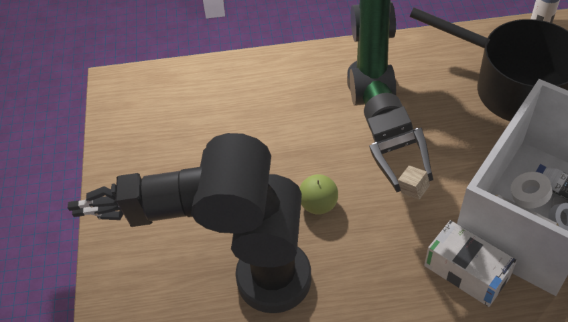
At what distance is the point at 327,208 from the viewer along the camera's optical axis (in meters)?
1.335

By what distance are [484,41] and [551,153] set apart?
26.8cm

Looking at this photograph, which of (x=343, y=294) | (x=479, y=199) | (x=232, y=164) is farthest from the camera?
(x=343, y=294)

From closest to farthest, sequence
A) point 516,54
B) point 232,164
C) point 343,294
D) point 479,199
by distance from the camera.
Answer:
point 232,164, point 479,199, point 343,294, point 516,54

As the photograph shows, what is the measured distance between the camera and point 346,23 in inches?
110.43

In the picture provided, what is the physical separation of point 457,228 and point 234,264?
40.7cm

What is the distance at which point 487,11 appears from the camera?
2.813m

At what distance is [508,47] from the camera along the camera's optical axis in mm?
1569

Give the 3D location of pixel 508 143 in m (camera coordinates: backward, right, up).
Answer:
(-1.286, 0.405, 0.032)

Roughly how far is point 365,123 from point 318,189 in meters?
0.252

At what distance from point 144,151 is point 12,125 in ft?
4.161

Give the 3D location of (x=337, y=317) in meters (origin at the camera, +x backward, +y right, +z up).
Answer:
(-1.239, 0.094, -0.272)

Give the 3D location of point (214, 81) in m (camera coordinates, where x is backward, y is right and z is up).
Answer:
(-1.605, -0.156, 0.179)

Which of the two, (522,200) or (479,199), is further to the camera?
(522,200)

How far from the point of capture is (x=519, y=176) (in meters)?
1.308

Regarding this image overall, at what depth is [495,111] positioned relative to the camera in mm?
1500

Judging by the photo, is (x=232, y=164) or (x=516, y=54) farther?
(x=516, y=54)

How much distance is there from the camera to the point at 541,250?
118.2cm

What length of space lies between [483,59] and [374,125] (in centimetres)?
35.4

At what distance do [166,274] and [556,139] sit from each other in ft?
2.601

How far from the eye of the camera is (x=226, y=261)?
4.323 ft

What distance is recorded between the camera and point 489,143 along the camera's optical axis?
4.792ft
